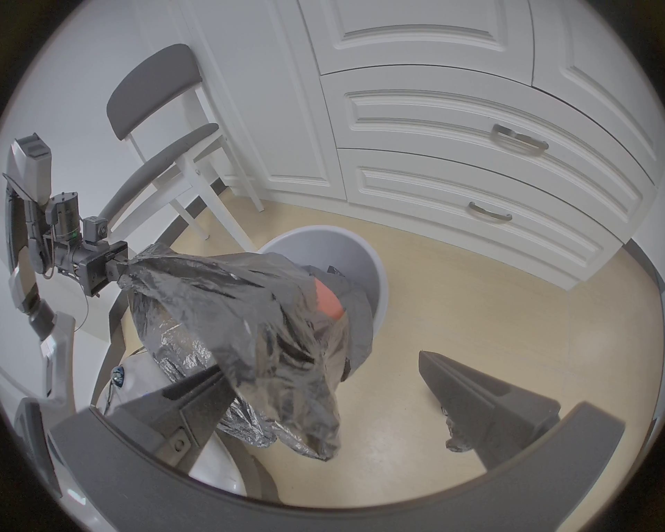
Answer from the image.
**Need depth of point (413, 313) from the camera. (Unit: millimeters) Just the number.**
414

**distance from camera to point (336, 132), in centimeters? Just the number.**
37.7

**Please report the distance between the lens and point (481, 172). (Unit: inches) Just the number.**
10.7

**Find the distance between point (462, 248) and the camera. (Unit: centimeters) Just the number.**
46.9

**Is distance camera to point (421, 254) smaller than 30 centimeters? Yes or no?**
no

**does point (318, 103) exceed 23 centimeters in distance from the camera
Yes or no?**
yes

